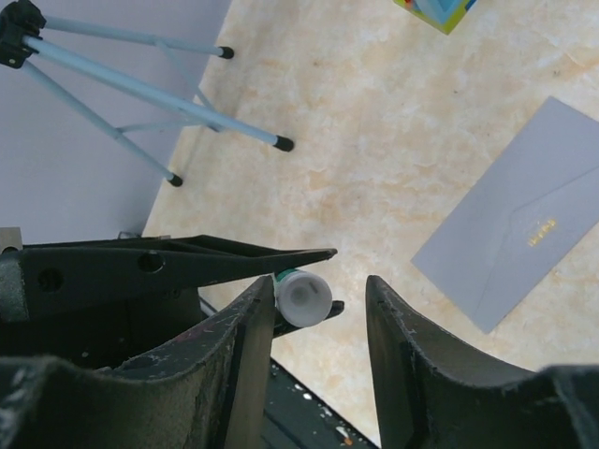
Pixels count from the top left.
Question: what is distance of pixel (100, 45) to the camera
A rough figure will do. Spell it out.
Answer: sixty-six centimetres

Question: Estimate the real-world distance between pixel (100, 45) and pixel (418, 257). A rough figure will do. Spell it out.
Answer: fifty-nine centimetres

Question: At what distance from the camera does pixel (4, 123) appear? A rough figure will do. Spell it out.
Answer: sixty-one centimetres

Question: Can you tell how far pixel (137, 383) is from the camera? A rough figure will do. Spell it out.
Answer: four centimetres

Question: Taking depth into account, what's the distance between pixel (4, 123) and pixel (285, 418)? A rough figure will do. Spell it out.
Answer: fifty-seven centimetres

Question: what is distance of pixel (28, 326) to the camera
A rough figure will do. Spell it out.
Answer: fourteen centimetres

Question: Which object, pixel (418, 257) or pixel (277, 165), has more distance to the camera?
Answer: pixel (277, 165)

